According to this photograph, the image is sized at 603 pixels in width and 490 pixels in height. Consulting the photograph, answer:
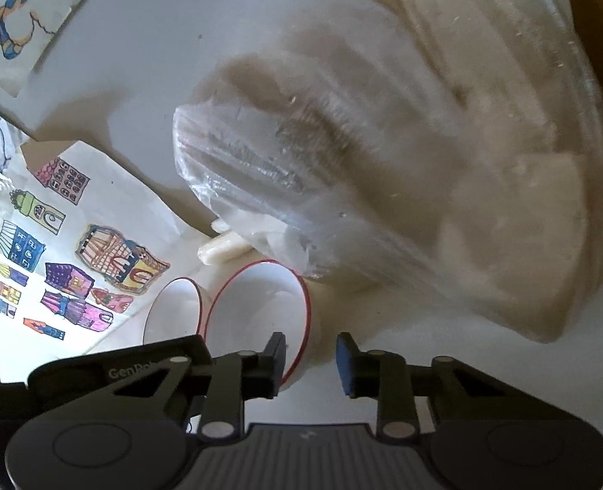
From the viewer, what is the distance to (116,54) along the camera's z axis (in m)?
0.15

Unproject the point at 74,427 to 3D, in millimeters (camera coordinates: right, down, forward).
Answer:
(-48, 37, 43)

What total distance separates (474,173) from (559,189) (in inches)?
1.22

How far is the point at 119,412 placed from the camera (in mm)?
52

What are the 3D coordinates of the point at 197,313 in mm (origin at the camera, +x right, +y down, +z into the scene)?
(-92, 59, 255)

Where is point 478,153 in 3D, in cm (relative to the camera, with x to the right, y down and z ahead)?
(4.7, -2.5, 7.1)

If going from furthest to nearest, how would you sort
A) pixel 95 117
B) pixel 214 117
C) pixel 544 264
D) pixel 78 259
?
1. pixel 78 259
2. pixel 95 117
3. pixel 214 117
4. pixel 544 264

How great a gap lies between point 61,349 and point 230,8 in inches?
22.65

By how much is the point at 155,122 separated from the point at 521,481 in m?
0.26

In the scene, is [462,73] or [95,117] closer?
[462,73]

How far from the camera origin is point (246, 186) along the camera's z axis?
13.2cm

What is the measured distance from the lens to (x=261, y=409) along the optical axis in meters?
0.20

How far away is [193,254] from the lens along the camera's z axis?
0.30m

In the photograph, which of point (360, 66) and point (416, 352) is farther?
point (416, 352)

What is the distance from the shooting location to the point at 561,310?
68 mm

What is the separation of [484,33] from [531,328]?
0.313 ft

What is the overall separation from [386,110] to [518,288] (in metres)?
0.06

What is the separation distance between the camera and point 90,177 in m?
0.21

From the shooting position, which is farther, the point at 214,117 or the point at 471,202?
the point at 214,117

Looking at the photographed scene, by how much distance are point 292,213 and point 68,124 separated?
0.641 feet

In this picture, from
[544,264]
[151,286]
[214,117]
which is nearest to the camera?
[544,264]

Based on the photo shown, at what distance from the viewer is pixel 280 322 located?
0.20 meters

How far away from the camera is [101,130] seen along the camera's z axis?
0.614 feet
